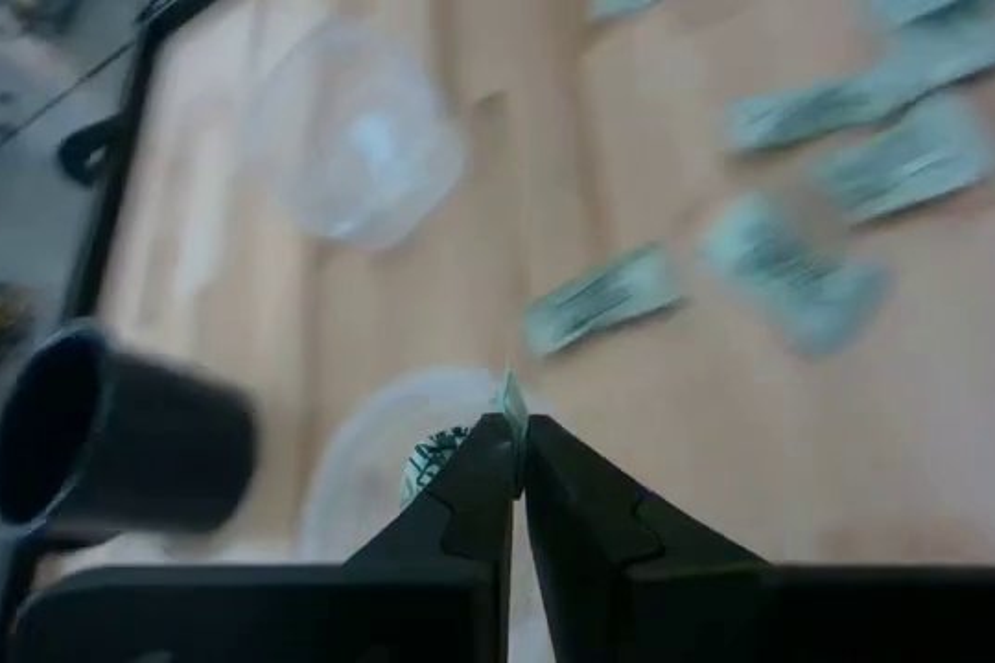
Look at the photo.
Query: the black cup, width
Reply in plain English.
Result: 3.3 in, roughly.
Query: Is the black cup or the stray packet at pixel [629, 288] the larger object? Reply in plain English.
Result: The black cup is the larger one.
